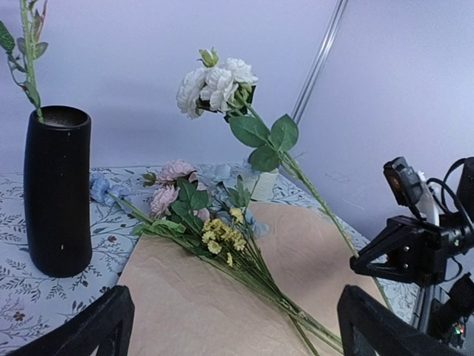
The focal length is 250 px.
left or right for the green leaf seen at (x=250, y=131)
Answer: right
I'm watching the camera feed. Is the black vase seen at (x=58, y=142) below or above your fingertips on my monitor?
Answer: above
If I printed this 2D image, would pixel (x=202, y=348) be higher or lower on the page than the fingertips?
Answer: lower
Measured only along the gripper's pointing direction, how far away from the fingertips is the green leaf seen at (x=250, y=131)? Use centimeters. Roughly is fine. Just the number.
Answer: 22
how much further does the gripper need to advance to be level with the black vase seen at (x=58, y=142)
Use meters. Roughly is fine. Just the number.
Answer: 0.13
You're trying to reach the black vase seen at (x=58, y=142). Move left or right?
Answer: left
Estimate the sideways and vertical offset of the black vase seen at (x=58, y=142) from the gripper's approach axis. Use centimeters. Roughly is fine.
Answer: left: 17, up: 3
